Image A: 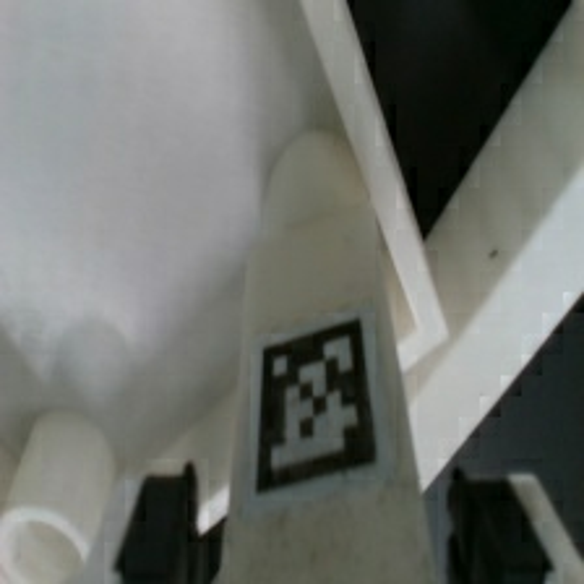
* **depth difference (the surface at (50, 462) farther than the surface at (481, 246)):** 3.5 cm
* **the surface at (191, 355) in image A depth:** 14.9 cm
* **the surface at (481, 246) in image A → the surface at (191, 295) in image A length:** 9.1 cm
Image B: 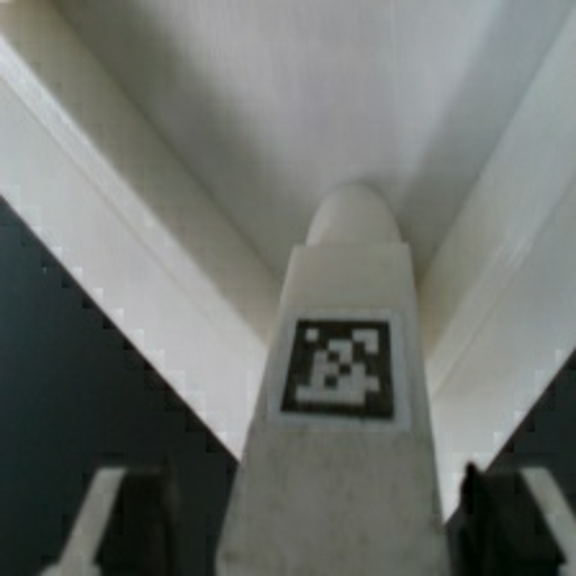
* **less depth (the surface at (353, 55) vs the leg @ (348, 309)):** the leg @ (348, 309)
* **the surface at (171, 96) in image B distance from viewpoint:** 13.4 cm
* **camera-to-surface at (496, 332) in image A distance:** 11.4 cm
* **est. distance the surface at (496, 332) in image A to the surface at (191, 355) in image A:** 10.0 cm
